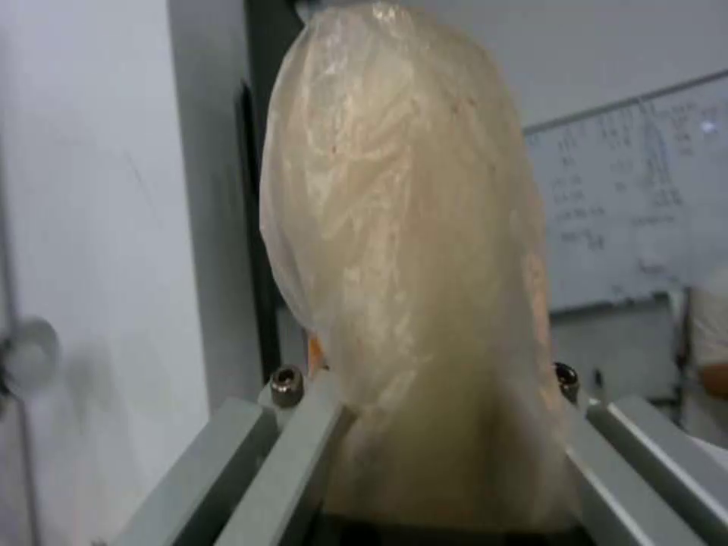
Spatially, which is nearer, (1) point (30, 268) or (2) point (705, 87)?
(1) point (30, 268)

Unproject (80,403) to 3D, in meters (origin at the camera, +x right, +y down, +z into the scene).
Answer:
(-0.699, 0.241, 0.885)

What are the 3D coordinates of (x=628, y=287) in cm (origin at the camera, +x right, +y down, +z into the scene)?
(170.3, 7.7, 236.6)

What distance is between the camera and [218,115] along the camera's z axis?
3.075ft

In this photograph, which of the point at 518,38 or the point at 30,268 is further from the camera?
the point at 518,38

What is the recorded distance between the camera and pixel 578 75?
95.92 inches

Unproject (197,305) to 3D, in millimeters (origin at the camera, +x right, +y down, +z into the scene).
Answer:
(-376, 57, 813)

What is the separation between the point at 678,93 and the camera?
2.270 meters

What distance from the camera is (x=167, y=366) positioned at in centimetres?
83.1

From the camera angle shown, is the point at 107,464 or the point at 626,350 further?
the point at 626,350

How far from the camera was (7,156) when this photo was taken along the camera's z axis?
35.78 inches

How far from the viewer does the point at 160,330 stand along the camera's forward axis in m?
0.831

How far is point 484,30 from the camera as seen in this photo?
2593mm

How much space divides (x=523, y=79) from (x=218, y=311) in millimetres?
2449

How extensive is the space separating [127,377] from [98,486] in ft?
0.745

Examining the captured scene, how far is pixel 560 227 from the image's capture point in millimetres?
2457

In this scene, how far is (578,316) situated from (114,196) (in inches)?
107.92

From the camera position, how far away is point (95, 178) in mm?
859

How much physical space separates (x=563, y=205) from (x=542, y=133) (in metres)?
0.389

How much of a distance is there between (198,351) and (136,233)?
25.5cm

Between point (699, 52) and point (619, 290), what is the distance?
118.9 centimetres
